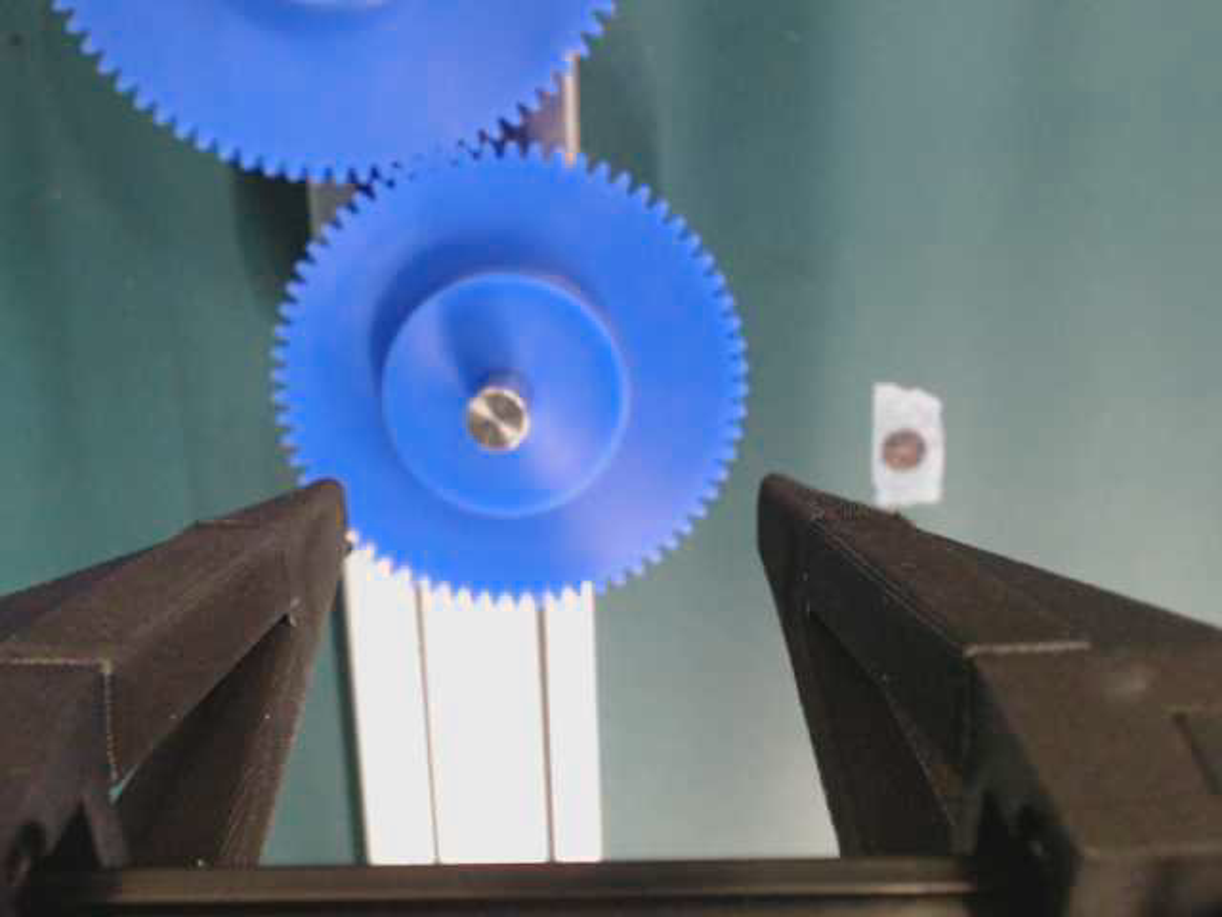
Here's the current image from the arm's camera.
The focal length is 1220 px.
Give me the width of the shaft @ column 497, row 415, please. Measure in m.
0.012

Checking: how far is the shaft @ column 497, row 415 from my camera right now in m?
0.234

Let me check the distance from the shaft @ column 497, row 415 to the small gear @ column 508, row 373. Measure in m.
0.017

